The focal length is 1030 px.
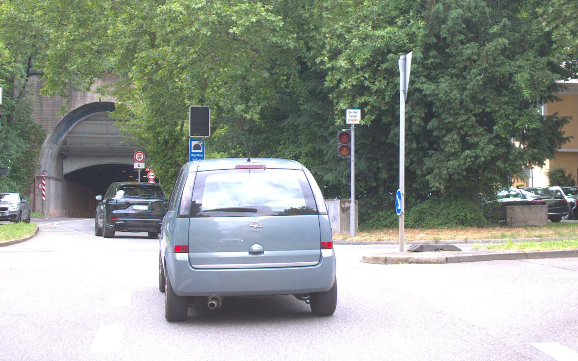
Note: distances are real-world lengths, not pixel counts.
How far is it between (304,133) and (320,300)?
2519 cm

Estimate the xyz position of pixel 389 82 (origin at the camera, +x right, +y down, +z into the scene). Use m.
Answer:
(2.85, -2.60, 28.74)

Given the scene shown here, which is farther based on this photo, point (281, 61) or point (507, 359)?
point (281, 61)

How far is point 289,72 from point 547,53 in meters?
7.80

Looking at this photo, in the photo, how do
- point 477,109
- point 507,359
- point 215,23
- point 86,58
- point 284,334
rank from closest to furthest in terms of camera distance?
point 507,359, point 284,334, point 477,109, point 215,23, point 86,58

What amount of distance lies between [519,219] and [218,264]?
80.7 ft

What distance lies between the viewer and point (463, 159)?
28.2 metres

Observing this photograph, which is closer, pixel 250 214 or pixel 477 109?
pixel 250 214

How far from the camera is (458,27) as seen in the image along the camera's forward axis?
26957 mm

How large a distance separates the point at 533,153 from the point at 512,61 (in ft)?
8.32

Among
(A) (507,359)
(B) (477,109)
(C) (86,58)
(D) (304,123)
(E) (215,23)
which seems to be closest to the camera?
(A) (507,359)

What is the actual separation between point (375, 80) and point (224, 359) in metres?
21.7

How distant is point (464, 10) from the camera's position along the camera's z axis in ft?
89.7

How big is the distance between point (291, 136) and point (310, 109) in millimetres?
3210

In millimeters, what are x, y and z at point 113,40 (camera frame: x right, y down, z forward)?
(-8744, -6852, 52133)

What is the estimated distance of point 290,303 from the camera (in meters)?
9.09

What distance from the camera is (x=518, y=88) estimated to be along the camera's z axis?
2896 centimetres

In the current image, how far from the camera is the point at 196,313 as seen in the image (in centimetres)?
926

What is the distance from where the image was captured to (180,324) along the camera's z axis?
9.36 m

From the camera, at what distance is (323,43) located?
30540mm

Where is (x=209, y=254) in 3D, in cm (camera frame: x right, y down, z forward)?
(-69, 68, 908)

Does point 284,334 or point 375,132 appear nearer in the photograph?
point 284,334

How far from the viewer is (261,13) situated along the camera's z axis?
29239 mm
